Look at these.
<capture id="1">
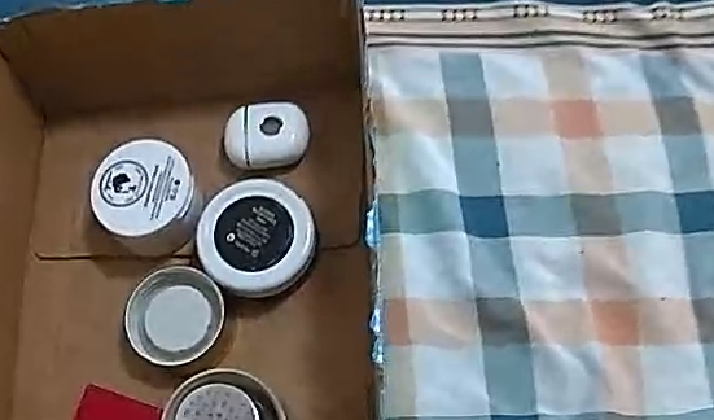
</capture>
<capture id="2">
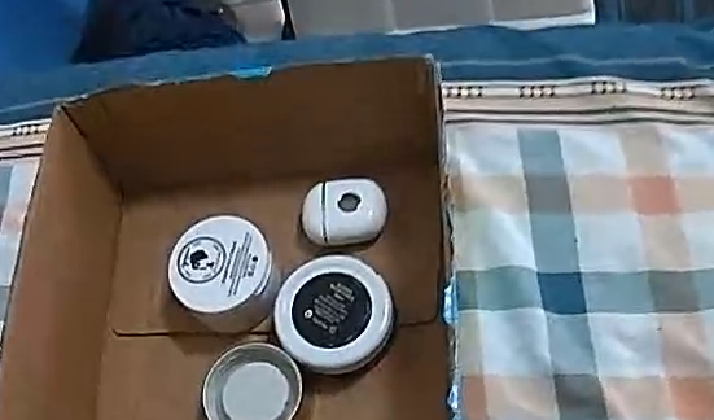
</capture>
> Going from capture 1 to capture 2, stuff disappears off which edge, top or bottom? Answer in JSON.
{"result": "bottom"}
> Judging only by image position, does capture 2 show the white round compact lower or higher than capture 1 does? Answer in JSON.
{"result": "lower"}
